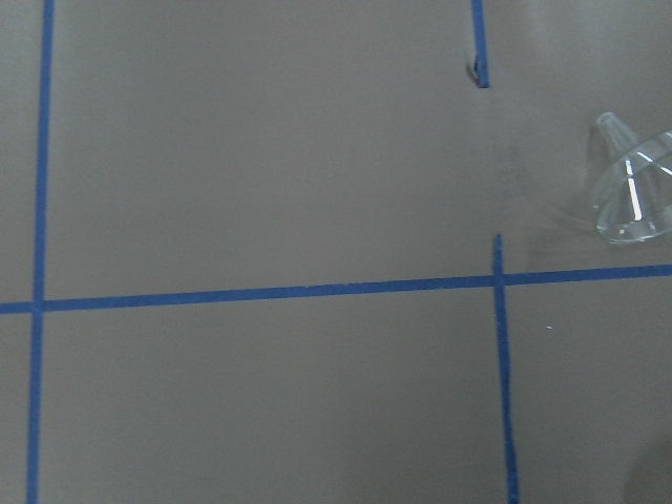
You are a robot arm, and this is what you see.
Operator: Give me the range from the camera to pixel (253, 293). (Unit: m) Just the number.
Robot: 0.425
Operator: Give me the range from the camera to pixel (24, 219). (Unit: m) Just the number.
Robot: 0.433
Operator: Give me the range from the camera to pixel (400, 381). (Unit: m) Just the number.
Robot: 0.416
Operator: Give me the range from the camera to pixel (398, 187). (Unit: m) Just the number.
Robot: 0.434
